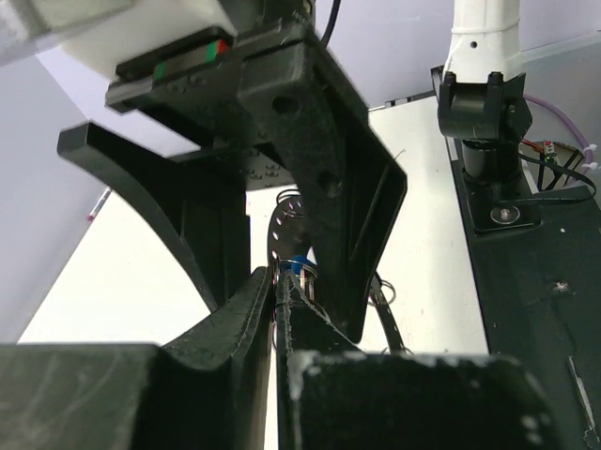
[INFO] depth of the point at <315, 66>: 0.111 m
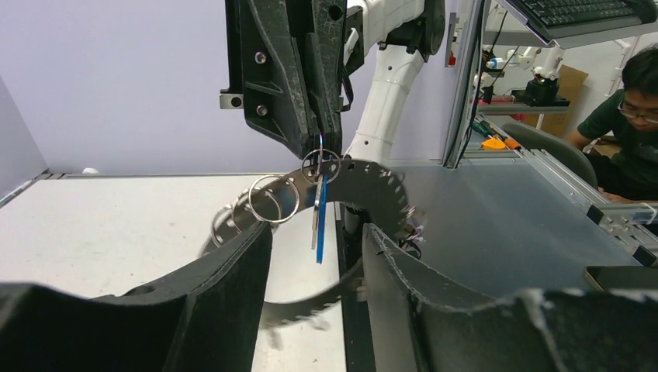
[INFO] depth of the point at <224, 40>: 0.712 m
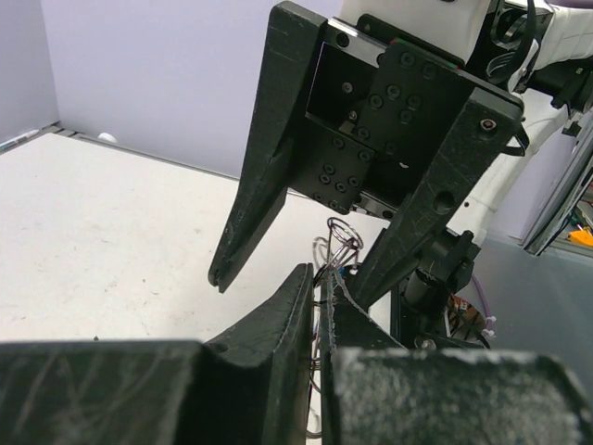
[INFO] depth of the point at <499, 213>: 0.794 m
